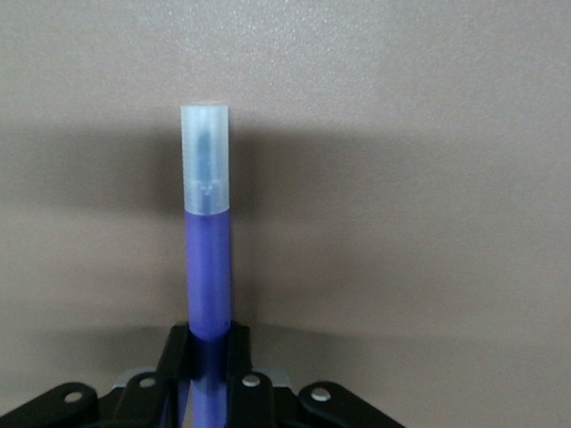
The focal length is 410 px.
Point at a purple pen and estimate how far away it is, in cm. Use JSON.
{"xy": [203, 122], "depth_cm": 12.7}
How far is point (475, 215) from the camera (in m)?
0.142
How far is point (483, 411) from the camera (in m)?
0.160
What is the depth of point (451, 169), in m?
0.138
